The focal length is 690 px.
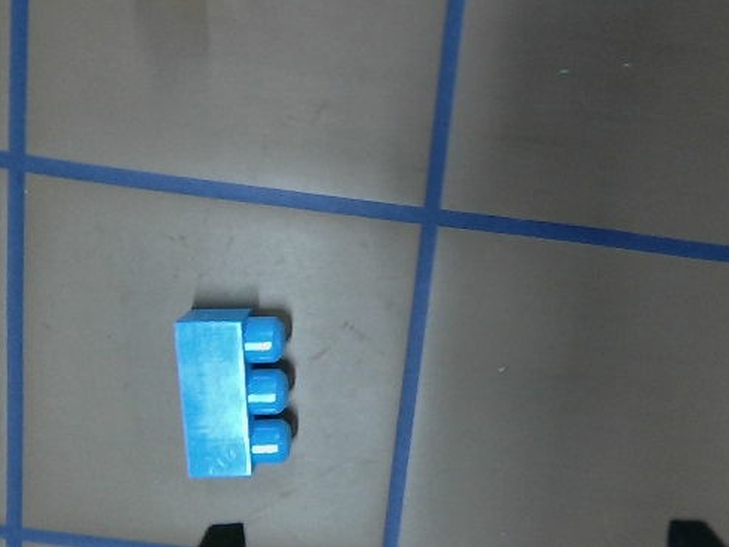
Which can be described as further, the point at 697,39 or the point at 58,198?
the point at 58,198

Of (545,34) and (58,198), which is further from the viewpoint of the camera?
(58,198)

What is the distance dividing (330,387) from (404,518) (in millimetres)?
100

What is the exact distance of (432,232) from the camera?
0.40 metres

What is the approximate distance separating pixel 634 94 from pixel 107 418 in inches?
14.56

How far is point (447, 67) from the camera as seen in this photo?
1.268 ft

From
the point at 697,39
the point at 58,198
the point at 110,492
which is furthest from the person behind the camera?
the point at 110,492

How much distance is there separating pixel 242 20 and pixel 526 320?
9.32 inches

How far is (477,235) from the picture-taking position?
1.324 ft

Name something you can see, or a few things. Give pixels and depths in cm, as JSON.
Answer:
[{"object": "blue block", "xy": [224, 397], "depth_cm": 39.6}]

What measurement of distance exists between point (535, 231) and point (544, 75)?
0.09m

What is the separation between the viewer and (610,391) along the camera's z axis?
41.8 centimetres

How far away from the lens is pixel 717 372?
1.355 ft

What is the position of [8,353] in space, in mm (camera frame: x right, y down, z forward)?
(-215, 48, 430)

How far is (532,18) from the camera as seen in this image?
1.246 feet

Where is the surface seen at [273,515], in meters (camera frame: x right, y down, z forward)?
(-0.058, 0.155, 0.444)

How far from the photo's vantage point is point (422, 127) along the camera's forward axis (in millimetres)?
393

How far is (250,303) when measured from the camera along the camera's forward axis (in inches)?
16.47
